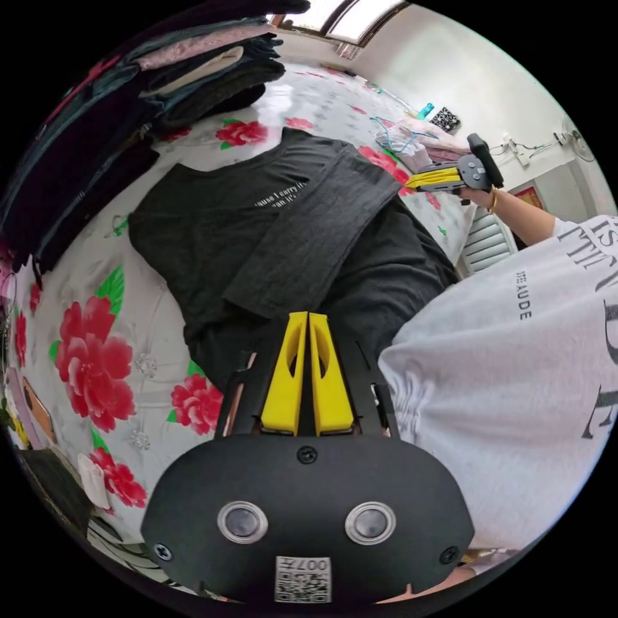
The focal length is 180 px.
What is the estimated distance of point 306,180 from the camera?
296mm

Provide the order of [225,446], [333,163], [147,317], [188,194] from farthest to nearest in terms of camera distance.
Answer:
[333,163] → [188,194] → [147,317] → [225,446]

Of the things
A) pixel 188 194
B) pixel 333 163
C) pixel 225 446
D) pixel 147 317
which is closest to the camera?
pixel 225 446

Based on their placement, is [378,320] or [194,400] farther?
[378,320]

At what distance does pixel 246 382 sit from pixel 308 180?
1.206 feet

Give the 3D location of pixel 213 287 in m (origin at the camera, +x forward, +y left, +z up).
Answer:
(0.212, 0.124, 0.034)

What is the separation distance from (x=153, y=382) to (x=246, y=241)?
24.0 cm

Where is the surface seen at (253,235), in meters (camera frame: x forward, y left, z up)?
(0.246, 0.084, 0.117)

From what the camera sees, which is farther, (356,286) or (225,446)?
(356,286)

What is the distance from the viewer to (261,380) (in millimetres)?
75

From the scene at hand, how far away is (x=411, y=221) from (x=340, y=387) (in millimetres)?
437

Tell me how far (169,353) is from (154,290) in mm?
91

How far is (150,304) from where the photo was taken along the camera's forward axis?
19.1 cm

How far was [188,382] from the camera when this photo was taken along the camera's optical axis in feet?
0.643

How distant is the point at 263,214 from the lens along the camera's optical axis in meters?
0.257

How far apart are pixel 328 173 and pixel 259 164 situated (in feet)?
0.470

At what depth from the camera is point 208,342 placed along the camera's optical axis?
0.198 meters

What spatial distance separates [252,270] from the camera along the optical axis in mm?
233

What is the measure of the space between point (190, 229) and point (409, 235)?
0.418 metres

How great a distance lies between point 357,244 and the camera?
300 mm

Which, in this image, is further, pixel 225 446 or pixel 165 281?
pixel 165 281

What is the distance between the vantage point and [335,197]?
11.78 inches

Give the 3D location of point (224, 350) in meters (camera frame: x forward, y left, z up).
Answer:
(0.206, 0.105, -0.045)
